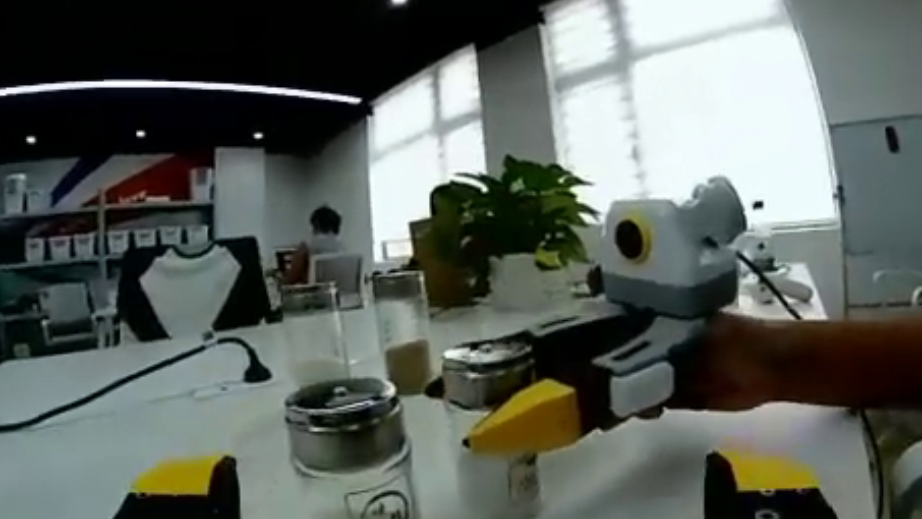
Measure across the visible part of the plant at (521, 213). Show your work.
True size ≈ 36.8 cm
Opposite edges: (432, 231), (580, 203)
Apparent size = sqrt((580 - 432)^2 + (231 - 203)^2) = 151 px
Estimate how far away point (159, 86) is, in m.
2.586
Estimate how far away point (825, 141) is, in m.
1.565
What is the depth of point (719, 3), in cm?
183.1
